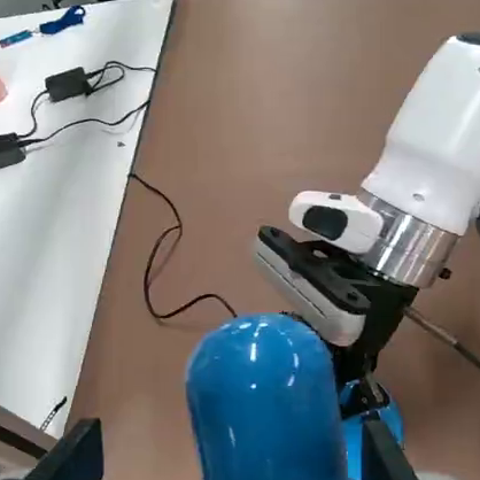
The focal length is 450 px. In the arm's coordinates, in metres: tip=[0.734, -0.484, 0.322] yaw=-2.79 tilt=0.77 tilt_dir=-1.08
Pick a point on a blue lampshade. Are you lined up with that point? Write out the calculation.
Blue lampshade: at (269, 425)
Going straight down, the gripper lands at: (234, 426)
Offset right in the picture ≈ 0.013 m
Offset up in the picture ≈ -0.004 m
Picture right, in the arm's axes = (cos(yaw), sin(yaw)) = (cos(-2.79), sin(-2.79)) = (-0.939, -0.344)
Picture up, in the arm's axes = (-sin(yaw), cos(yaw)) = (0.344, -0.939)
Move = offset right × picture right + offset up × picture up = 0.013 × (-0.939, -0.344) + (-0.004) × (0.344, -0.939) = (-0.014, -0.001) m
Target = tip + move = (0.734, -0.484) + (-0.014, -0.001) = (0.720, -0.485) m
Length of the move = √((-0.014)² + (-0.001)²) = 0.014 m
Lined up (within 0.02 m)? 0.014 < 0.02, so yes
